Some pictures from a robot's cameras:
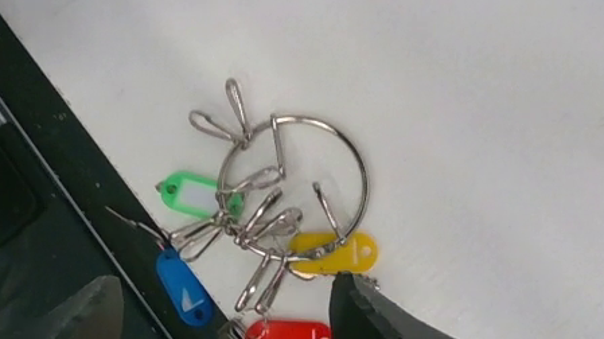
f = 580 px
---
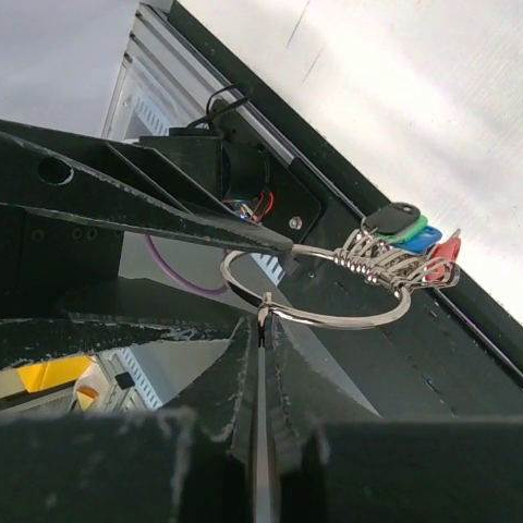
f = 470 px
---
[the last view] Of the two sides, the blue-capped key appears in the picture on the right.
